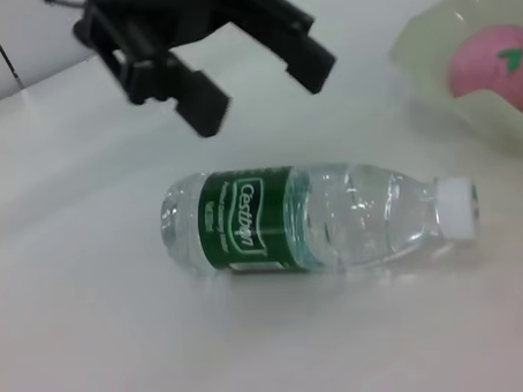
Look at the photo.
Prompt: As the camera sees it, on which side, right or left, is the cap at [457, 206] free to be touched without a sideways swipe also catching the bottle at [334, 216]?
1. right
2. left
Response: 1

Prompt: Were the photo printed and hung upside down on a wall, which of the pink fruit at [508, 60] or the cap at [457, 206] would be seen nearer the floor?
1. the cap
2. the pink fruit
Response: 2

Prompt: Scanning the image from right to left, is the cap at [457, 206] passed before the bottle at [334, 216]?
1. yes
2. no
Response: 1

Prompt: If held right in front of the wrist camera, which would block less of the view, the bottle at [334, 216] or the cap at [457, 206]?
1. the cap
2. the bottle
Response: 1

